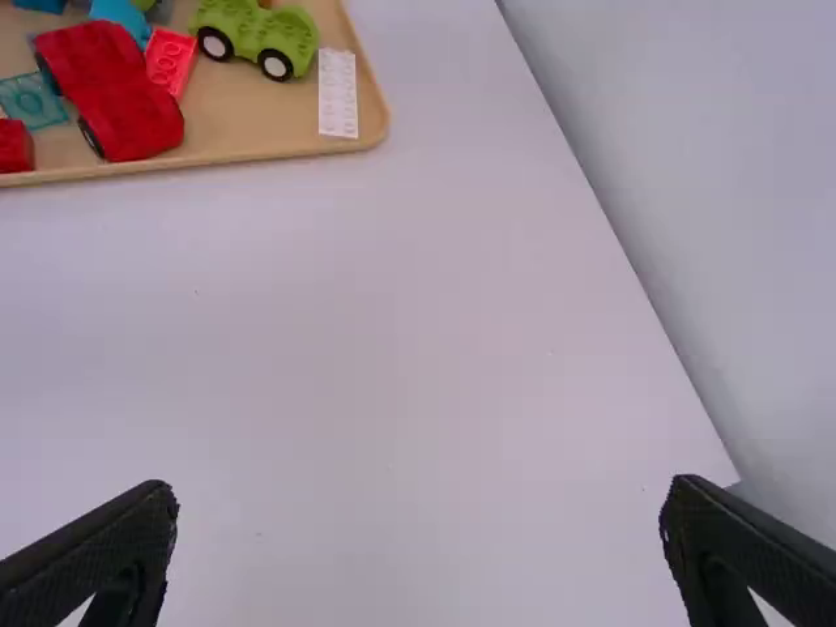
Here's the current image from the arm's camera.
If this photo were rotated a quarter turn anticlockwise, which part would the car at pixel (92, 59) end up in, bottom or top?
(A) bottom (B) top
(A) bottom
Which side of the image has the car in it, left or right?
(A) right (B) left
(B) left
